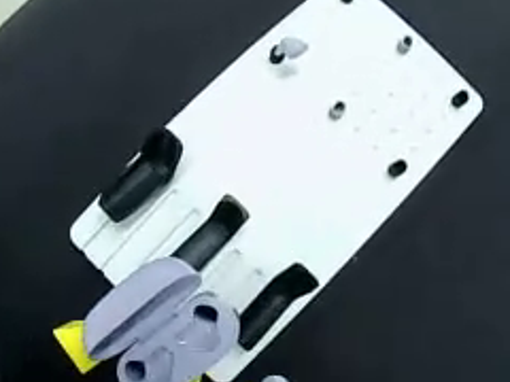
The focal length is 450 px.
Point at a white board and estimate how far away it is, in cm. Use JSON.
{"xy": [266, 145], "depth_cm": 30.9}
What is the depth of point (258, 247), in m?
0.306
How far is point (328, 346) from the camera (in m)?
0.315
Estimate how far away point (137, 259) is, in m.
0.296
